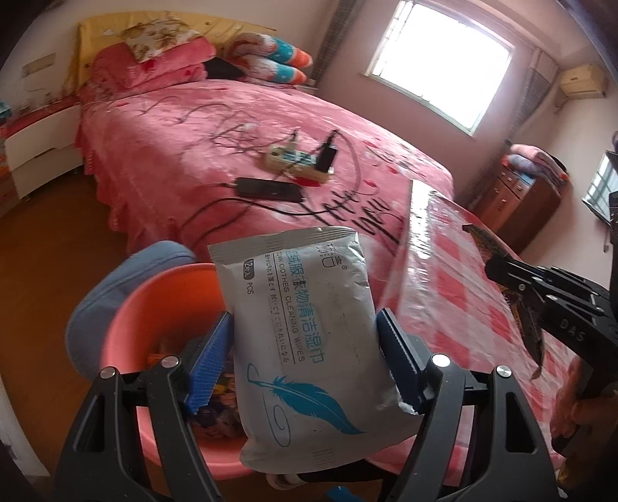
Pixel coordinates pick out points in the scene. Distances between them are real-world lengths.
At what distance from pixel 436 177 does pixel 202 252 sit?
45.44 inches

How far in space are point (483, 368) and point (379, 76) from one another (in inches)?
119.45

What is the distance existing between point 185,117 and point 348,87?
2449 millimetres

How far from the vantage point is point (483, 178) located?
6.445 feet

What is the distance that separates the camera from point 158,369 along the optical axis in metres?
0.063

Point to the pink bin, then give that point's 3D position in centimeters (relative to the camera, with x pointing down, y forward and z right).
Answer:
(128,309), at (5.5, 17.9, -17.3)

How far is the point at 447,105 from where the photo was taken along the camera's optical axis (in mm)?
1922

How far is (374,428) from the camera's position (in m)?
0.081

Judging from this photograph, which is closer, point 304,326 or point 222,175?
point 304,326

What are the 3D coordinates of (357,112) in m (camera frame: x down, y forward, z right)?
(-1.665, 2.427, 0.617)

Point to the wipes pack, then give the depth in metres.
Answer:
[304,320], 0.111 metres

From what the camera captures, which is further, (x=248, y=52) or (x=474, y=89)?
(x=474, y=89)

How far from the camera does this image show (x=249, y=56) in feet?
4.344

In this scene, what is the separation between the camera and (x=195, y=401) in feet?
0.201

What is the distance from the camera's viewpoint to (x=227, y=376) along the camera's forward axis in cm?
27.7

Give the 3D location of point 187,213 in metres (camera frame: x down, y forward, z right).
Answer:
(-0.070, 0.383, -0.211)

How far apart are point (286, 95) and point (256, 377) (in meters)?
1.693

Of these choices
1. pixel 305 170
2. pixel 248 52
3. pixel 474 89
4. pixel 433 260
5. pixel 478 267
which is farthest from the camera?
pixel 474 89

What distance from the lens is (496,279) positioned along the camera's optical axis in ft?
0.458
